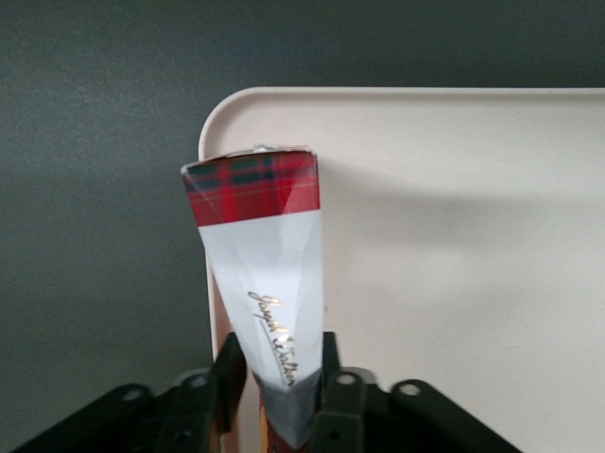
the red cookie box near (266, 274) vertical offset from gripper line, gripper frame = Up 4.8 centimeters.
